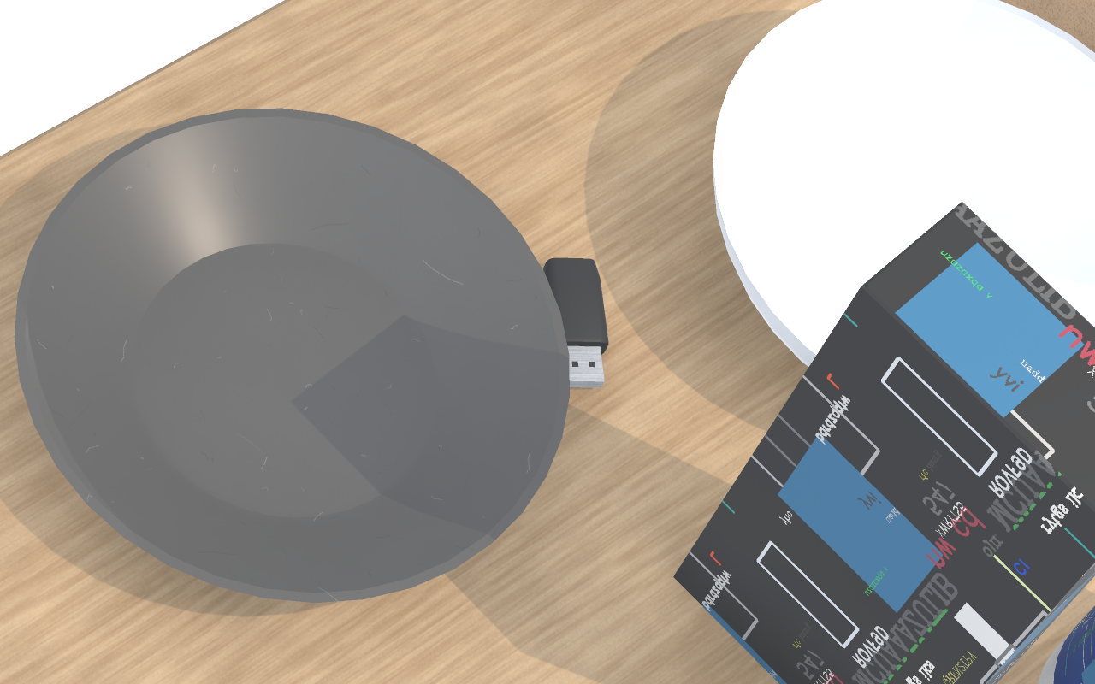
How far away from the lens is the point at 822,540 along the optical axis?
2.931 ft

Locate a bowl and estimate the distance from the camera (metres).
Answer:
(902, 150), 1.052 metres

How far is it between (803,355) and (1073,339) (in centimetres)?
15.4

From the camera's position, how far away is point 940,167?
1053 mm

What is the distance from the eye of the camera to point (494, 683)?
93.2cm

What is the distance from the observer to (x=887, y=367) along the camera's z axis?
0.826m

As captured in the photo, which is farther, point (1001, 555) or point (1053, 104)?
point (1053, 104)

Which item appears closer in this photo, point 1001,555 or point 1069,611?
point 1001,555

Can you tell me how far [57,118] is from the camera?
1732 millimetres

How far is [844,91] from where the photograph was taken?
104.2 cm

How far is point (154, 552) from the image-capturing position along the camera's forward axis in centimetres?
90.1

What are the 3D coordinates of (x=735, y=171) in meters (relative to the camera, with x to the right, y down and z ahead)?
(0.058, -0.052, 1.007)

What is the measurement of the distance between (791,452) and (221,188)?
0.667ft

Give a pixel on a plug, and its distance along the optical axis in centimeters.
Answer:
(580, 316), 98.6 centimeters

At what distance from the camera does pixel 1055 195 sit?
1.048 meters

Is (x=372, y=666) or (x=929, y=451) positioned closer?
(x=929, y=451)

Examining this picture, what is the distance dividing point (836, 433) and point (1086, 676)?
0.130 metres

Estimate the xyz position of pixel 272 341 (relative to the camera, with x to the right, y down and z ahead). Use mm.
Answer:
(-81, 0, 964)

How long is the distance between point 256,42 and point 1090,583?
12.05 inches
